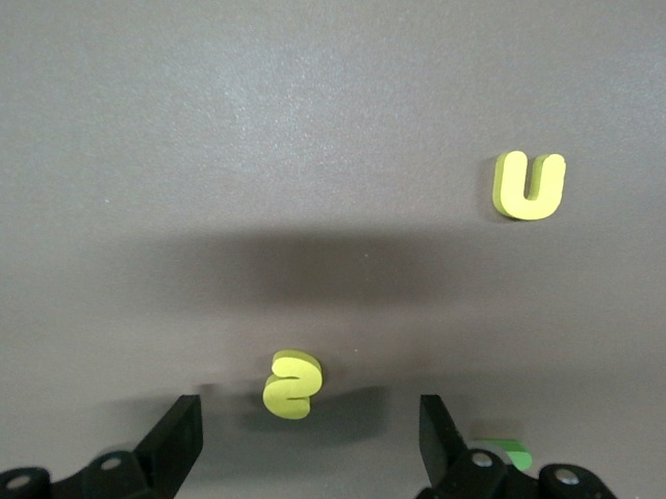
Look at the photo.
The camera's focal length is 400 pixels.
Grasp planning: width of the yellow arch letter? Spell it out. twenty-five millimetres
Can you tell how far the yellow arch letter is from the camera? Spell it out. one hundred forty-eight millimetres
